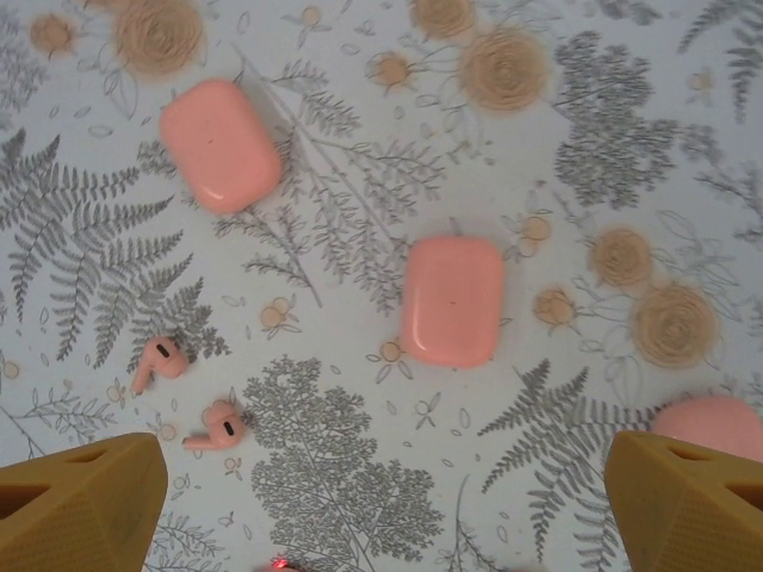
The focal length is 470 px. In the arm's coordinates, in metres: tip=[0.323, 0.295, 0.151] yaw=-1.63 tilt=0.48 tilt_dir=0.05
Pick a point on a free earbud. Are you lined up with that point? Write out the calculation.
Free earbud: pixel (227, 429)
Spot straight below the gripper: (400, 359)
Offset right in the picture ≈ -0.082 m
Offset up in the picture ≈ -0.032 m
Picture right, in the arm's axes = (cos(yaw), sin(yaw)) = (cos(-1.63), sin(-1.63)) = (-0.059, -0.998)
Picture up, in the arm's axes = (-sin(yaw), cos(yaw)) = (0.998, -0.059)
Move = offset right × picture right + offset up × picture up = -0.082 × (-0.059, -0.998) + (-0.032) × (0.998, -0.059) = (-0.027, 0.084) m
Goal = tip + move = (0.323, 0.295) + (-0.027, 0.084) = (0.296, 0.379) m
Length of the move = √((-0.027)² + 0.084²) = 0.088 m
Lined up (within 0.02 m)? 0.088 ≥ 0.02, so no
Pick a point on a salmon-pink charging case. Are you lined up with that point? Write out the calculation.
Salmon-pink charging case: pixel (216, 137)
Spot straight below the gripper: (400, 359)
Offset right in the picture ≈ -0.083 m
Offset up in the picture ≈ 0.103 m
Picture right, in the arm's axes = (cos(yaw), sin(yaw)) = (cos(-1.63), sin(-1.63)) = (-0.059, -0.998)
Picture up, in the arm's axes = (-sin(yaw), cos(yaw)) = (0.998, -0.059)
Move = offset right × picture right + offset up × picture up = -0.083 × (-0.059, -0.998) + 0.103 × (0.998, -0.059) = (0.108, 0.077) m
Goal = tip + move = (0.323, 0.295) + (0.108, 0.077) = (0.431, 0.372) m
Length of the move = √(0.108² + 0.077²) = 0.133 m
Lined up (within 0.02 m)? 0.133 ≥ 0.02, so no
